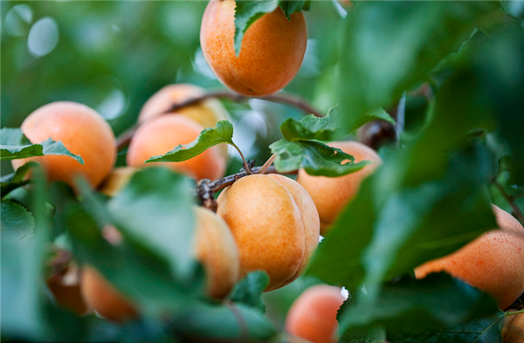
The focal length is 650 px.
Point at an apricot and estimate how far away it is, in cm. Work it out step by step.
Position in the image: (271, 225)
Edges: (248, 176), (295, 277)
Size in the image = √((295 − 248)² + (277 − 176)²) = 111 px
Physical size ≈ 4.9 cm
Distance = focal length × physical size ÷ size in the image = 650 × 4.9 ÷ 111 = 28.7 cm
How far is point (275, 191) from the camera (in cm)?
29.1
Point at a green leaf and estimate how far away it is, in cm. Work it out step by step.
Position in the image: (407, 222)
Edges: (309, 273), (491, 175)
Size in the image = √((491 − 309)² + (273 − 175)²) = 207 px
Physical size ≈ 6.8 cm
Distance = focal length × physical size ÷ size in the image = 650 × 6.8 ÷ 207 = 21.4 cm
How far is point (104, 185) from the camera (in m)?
0.406
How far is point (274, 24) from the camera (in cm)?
32.1
